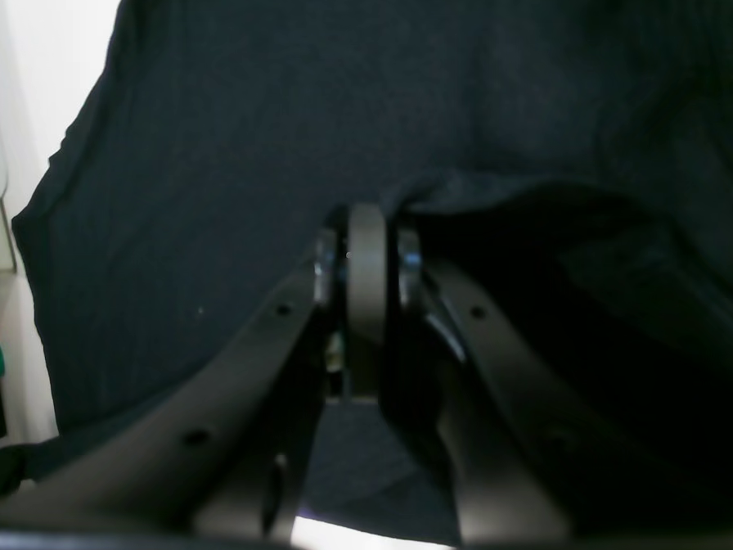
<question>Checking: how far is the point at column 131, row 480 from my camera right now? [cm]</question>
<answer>5.1 centimeters.</answer>
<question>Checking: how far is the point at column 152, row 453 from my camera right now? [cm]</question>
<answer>5.5 centimeters.</answer>
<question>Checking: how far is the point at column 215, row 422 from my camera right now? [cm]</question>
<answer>6.0 centimeters.</answer>
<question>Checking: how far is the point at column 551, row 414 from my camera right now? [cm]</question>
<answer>6.0 centimeters.</answer>
